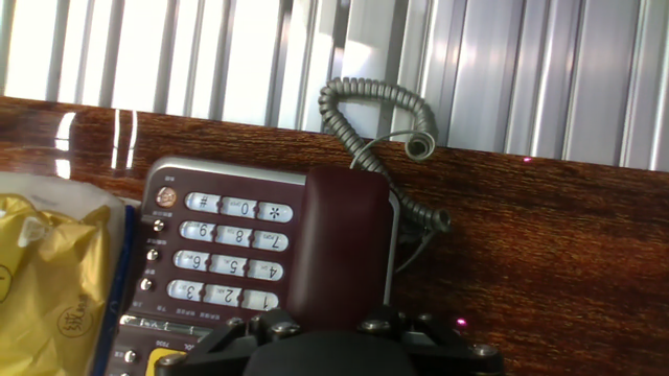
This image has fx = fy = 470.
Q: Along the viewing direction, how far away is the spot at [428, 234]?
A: Approximately 319 mm.
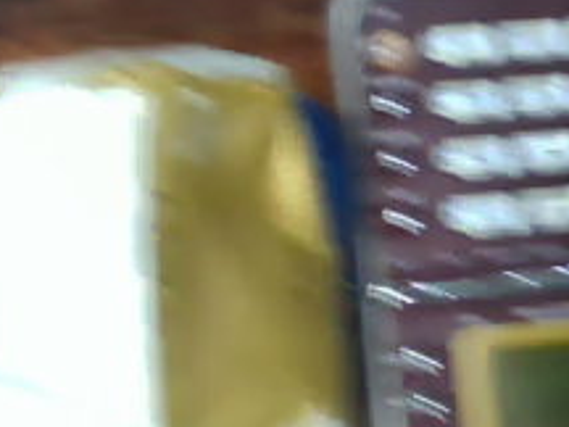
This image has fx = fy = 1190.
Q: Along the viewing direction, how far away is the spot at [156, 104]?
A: Approximately 315 mm.
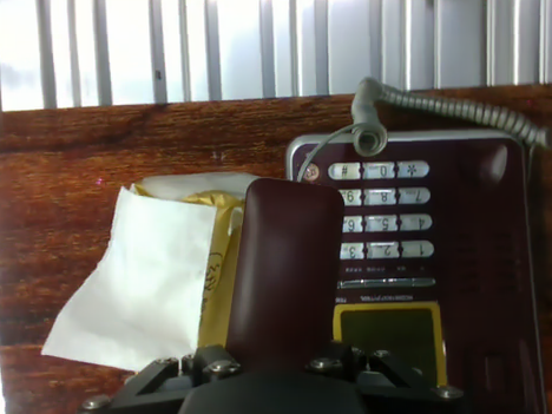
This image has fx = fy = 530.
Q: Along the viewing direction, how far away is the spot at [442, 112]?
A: Approximately 385 mm.
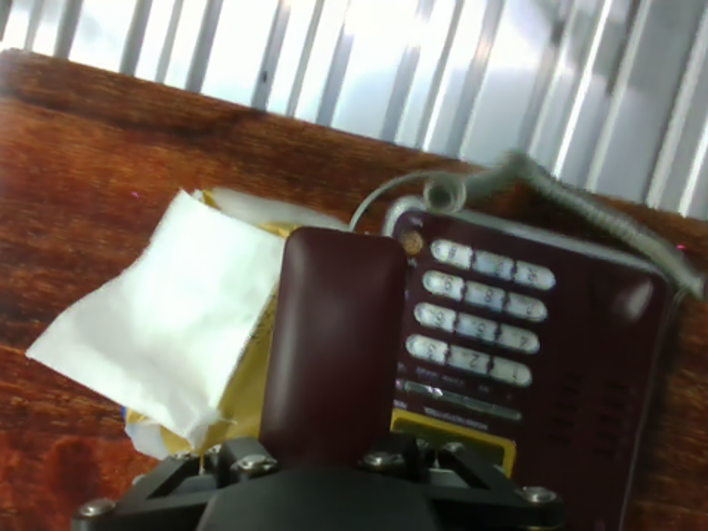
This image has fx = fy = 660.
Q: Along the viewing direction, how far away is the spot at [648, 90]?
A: Approximately 402 mm.
